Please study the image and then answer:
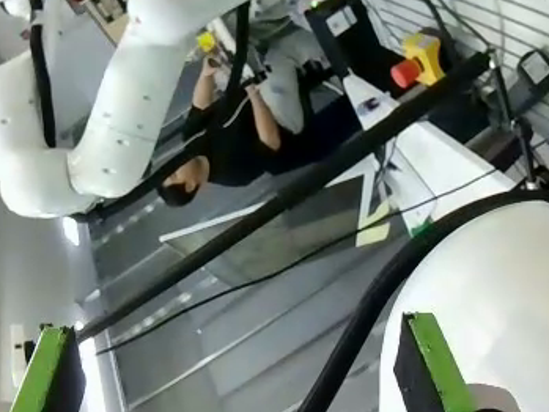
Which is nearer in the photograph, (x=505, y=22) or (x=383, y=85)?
(x=505, y=22)

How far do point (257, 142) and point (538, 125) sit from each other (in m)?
2.32

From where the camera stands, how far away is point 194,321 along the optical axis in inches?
149.32

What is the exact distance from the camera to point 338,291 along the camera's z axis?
11.503ft

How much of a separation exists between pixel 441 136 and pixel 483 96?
0.302ft

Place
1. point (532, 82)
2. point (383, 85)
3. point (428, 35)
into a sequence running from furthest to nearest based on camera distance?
point (383, 85), point (428, 35), point (532, 82)

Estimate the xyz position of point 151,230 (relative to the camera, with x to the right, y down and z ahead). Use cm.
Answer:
(-101.8, 20.6, 470.3)

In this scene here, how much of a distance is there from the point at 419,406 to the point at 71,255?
15.495ft

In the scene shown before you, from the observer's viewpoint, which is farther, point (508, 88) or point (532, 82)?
point (508, 88)

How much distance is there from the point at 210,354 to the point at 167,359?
1.064 feet

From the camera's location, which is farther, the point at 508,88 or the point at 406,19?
the point at 406,19

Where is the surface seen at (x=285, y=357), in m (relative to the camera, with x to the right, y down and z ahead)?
(0.077, 0.898, 3.327)

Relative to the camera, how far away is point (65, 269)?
4196 millimetres

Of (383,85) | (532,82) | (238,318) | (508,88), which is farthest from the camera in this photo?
(238,318)

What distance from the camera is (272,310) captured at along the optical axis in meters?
3.59

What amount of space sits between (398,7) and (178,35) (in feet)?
1.31

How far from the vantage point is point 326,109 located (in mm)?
3092

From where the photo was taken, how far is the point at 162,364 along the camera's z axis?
364.2 centimetres

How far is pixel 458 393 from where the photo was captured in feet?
0.33

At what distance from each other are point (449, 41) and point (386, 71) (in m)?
1.57

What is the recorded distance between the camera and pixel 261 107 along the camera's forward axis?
2838 mm

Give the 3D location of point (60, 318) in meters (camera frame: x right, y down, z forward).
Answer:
(-1.435, 0.774, 3.649)

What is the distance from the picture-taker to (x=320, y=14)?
222.8 cm
